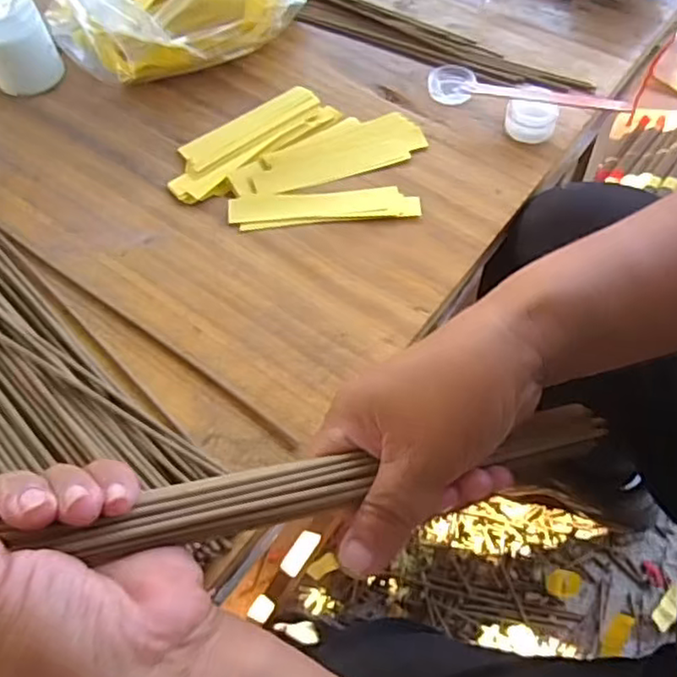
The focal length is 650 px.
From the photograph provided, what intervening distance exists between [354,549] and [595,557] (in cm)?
58.1

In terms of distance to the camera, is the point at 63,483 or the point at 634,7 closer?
the point at 63,483

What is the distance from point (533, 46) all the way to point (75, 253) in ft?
1.30

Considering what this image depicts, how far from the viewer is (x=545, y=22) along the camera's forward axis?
53.6 cm

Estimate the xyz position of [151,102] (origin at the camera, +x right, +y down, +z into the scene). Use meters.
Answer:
(-0.151, -0.191, 0.514)

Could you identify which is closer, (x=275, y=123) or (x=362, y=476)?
(x=362, y=476)

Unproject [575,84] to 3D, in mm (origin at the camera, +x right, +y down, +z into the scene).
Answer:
(187, -201, 491)

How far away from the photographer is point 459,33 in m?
0.53

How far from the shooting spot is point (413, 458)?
25.1 centimetres

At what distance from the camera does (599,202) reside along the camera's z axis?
426 mm

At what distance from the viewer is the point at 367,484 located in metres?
0.26

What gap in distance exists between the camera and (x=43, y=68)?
51.9 cm

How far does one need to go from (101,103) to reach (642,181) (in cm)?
72.8

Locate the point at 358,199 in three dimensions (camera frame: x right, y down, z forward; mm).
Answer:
(15, -99, 452)

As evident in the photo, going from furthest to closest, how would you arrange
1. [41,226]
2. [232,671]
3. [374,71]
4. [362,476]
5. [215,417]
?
[374,71], [41,226], [215,417], [362,476], [232,671]

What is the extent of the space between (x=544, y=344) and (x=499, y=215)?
207 mm

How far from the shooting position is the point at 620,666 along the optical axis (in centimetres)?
39.5

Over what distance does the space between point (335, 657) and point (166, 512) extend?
0.14m

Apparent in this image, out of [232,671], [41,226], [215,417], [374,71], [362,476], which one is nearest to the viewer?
[232,671]

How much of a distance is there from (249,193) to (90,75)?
196mm

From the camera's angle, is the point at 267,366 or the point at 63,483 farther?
the point at 267,366

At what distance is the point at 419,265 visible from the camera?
0.42 m

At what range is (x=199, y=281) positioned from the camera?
1.402 feet
